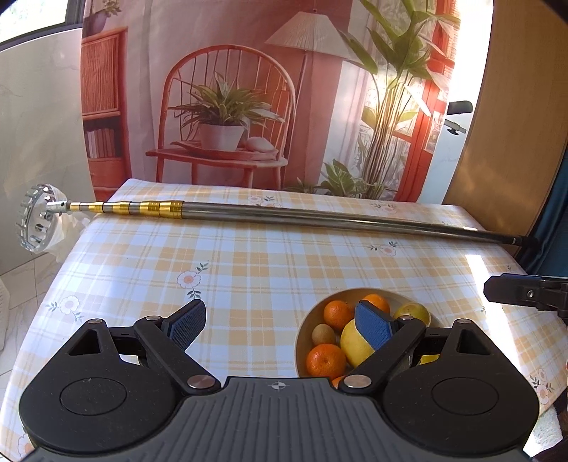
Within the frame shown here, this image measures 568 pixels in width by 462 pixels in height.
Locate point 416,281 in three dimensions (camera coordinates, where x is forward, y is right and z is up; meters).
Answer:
(0.375, 0.216, -0.065)

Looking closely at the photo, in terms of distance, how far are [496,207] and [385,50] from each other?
56.9cm

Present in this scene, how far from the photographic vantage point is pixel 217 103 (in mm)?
697

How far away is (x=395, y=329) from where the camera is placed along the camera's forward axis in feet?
0.32

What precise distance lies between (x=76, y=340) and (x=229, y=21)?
2.621 ft

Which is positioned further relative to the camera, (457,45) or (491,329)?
(457,45)

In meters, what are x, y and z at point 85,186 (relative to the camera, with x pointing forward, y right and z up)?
(0.891, -0.819, 0.226)

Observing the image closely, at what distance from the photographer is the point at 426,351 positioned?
0.09 metres

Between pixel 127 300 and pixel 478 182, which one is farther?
pixel 478 182

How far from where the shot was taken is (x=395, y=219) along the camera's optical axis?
18.39 inches

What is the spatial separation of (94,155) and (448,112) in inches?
52.57

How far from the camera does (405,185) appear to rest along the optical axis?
2.775 feet

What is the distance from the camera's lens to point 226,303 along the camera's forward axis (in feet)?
1.00

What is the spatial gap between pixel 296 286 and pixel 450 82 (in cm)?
83.8

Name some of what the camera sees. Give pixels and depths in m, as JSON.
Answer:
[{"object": "printed backdrop", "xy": [248, 89], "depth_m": 0.674}, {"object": "kiwi", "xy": [322, 334], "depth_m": 0.253}, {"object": "yellow plaid cloth", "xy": [231, 277], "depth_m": 0.339}, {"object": "telescopic fruit-picker pole", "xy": [284, 213], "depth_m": 0.438}]

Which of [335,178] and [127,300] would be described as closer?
[127,300]

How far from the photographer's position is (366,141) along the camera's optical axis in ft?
2.54

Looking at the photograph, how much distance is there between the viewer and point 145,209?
16.12 inches
